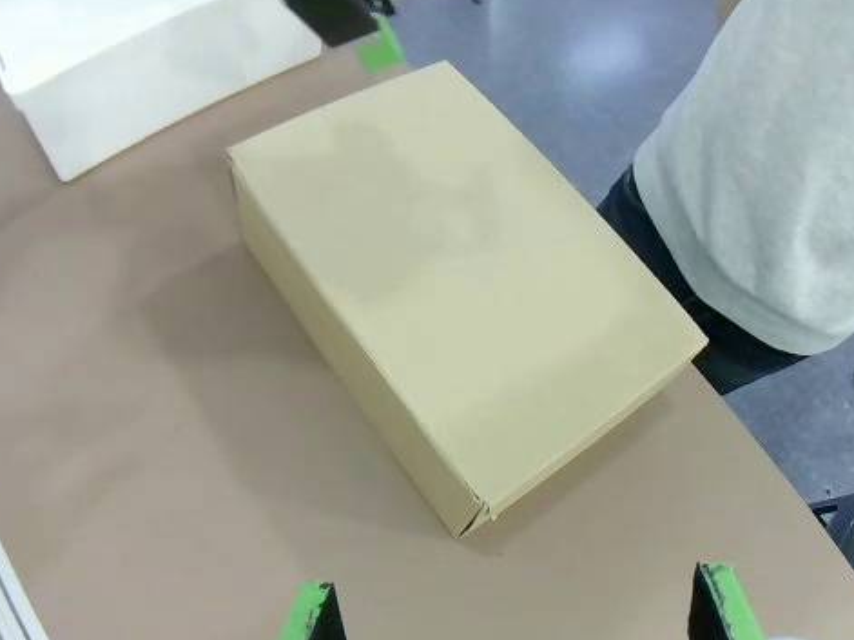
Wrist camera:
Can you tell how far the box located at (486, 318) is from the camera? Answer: 44.1 centimetres
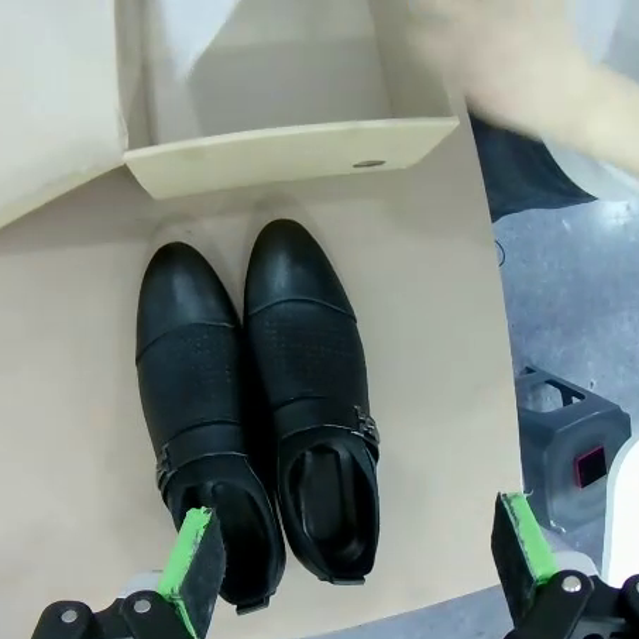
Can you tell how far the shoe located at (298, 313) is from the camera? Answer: 35.9 centimetres
